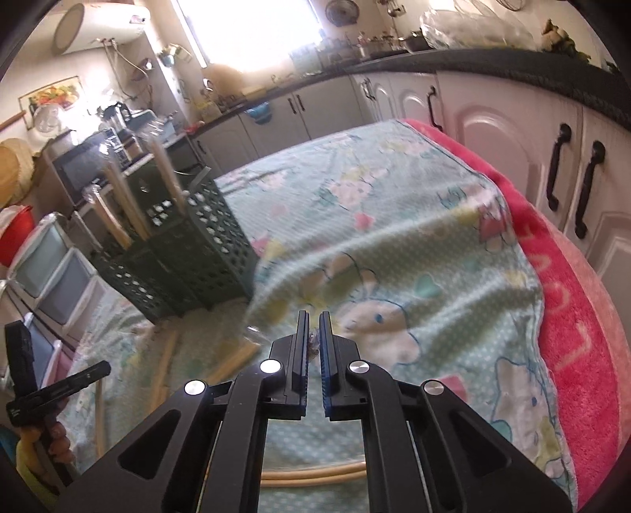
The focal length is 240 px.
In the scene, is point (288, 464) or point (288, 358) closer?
point (288, 358)

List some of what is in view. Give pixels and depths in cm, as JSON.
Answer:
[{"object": "cartoon-print cloth", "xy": [394, 205], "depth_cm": 26.8}, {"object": "dark green slotted utensil basket", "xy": [189, 253], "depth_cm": 20.2}]

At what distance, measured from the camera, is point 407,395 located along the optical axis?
6.9cm

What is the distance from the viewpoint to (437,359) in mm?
136

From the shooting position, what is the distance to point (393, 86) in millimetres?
682

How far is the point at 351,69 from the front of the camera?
41.80 inches

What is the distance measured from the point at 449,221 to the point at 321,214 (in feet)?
0.526

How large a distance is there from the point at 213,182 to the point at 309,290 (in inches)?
5.70

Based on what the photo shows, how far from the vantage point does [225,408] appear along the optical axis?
64 mm

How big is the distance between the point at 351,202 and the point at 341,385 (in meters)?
0.261

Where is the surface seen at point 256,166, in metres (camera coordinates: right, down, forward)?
(-0.147, -0.240, 0.578)

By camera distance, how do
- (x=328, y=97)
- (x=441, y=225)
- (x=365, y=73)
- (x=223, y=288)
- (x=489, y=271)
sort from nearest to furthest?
(x=489, y=271) → (x=441, y=225) → (x=223, y=288) → (x=365, y=73) → (x=328, y=97)

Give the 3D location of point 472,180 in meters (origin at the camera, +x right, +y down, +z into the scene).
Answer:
(0.202, -0.100, 0.247)

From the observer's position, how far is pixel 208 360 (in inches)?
7.81

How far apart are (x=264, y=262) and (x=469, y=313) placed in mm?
210

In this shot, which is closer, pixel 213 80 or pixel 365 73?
pixel 365 73

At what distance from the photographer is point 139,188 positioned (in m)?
0.222

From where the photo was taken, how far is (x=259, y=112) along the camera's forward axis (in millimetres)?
1386
